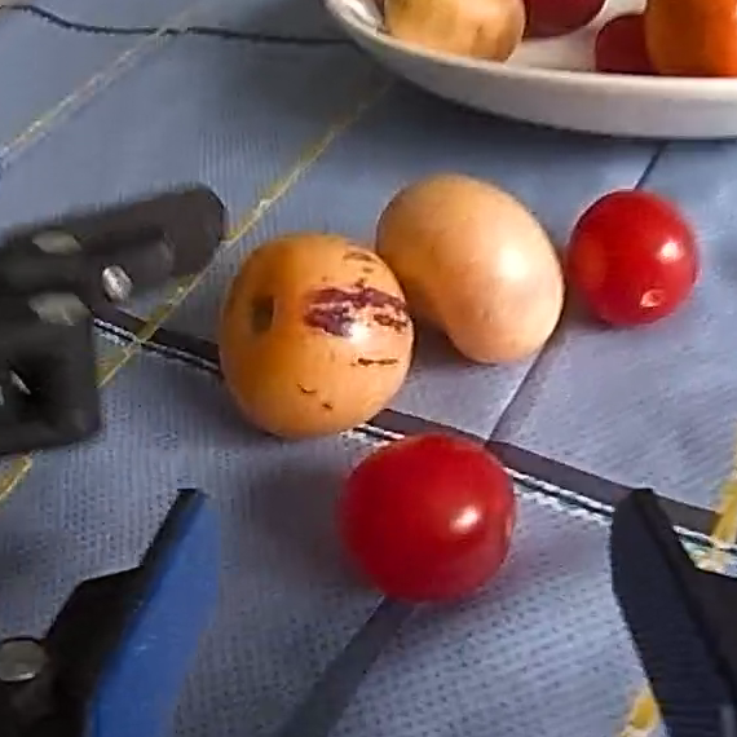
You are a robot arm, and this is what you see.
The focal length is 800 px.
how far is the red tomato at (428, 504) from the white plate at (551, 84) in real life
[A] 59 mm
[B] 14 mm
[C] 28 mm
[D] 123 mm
[D]
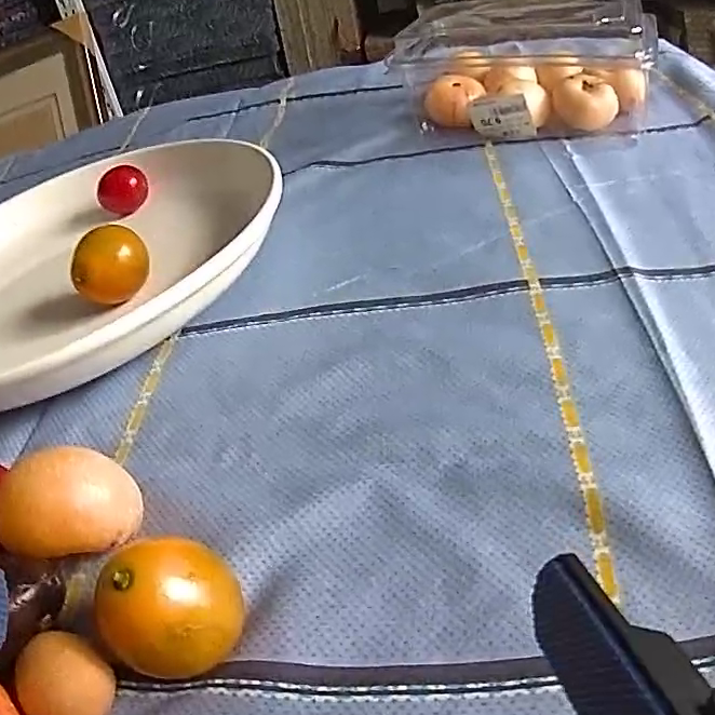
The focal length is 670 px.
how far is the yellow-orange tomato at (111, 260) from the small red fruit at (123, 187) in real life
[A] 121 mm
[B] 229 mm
[A]
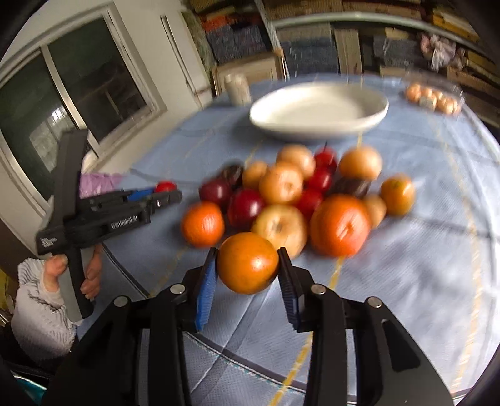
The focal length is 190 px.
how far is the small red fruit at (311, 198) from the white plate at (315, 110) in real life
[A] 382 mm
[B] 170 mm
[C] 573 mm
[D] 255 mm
[D]
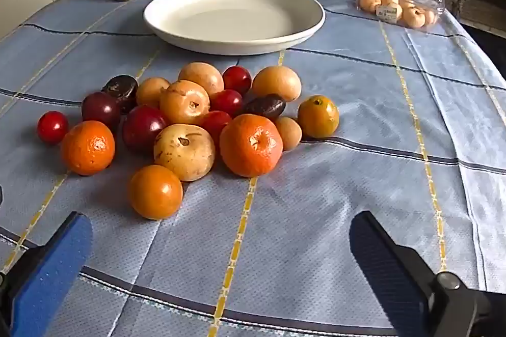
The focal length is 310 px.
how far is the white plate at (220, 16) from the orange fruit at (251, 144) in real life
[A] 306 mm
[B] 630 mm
[A]
